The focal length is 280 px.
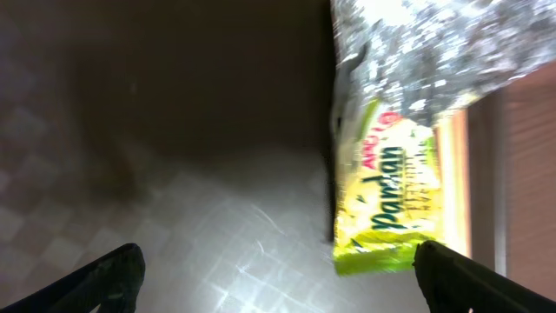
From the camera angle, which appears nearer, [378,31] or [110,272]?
[110,272]

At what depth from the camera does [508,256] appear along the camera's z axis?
17.7 centimetres

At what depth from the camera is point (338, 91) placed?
127 mm

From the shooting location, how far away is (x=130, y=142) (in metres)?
0.12

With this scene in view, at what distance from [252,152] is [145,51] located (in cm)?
6.3

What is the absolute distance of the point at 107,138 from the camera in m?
0.12

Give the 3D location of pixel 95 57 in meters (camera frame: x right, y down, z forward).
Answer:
(-0.076, -0.040, 0.114)

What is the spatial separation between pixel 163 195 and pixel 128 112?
39 millimetres

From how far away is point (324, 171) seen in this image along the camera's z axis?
14.2 cm

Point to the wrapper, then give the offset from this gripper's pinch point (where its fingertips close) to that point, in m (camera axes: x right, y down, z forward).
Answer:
(392, 200), offset (0.053, -0.014, 0.035)

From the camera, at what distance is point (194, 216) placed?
0.13 metres

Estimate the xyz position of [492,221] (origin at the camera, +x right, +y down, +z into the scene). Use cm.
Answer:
(12.9, 3.9, 17.1)

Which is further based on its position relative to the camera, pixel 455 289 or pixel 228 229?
pixel 228 229

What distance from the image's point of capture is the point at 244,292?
0.467 ft

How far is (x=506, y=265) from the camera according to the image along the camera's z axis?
0.582 feet

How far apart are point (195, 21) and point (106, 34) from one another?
0.04m

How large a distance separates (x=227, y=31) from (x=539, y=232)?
0.732ft

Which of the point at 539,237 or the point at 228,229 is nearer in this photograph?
the point at 228,229
